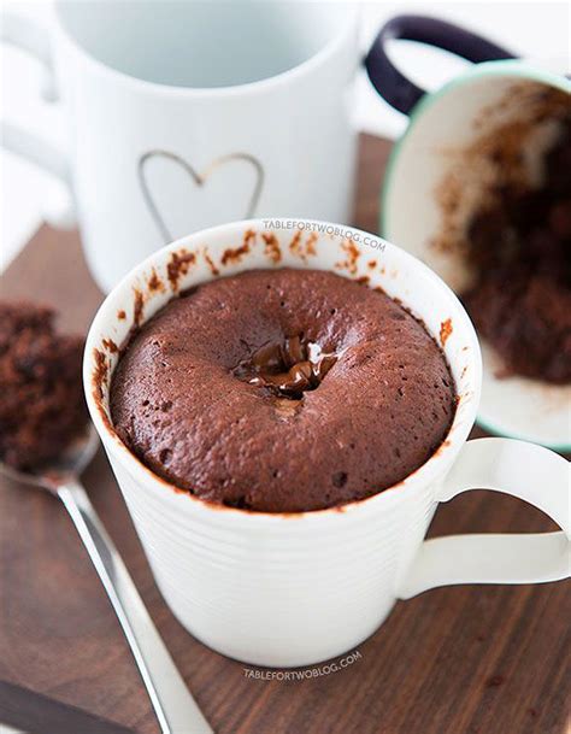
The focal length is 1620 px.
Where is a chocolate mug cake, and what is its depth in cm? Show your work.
Location: (283, 392)
Edge pixels: (112, 392), (454, 392)
Size in pixels = 454 - 112 = 342 px
Actual size ≈ 7.7 cm
Depth = focal length · actual size / size in pixels = 1620 · 7.7 / 342 = 36.5 cm
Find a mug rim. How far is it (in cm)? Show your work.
Location: (275, 517)
Edge pixels: (83, 362), (470, 427)
Size in pixels = √((470 - 83)² + (427 - 362)²) = 392 px
Actual size ≈ 8.5 cm
Depth = focal length · actual size / size in pixels = 1620 · 8.5 / 392 = 35.1 cm
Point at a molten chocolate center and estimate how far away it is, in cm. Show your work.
Location: (287, 367)
Edge pixels: (233, 373), (336, 360)
Size in pixels = √((336 - 233)² + (373 - 360)²) = 104 px
Actual size ≈ 2.4 cm
Depth = focal length · actual size / size in pixels = 1620 · 2.4 / 104 = 37.4 cm
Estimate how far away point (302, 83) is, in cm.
42.8
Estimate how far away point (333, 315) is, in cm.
38.4
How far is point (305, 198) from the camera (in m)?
0.458
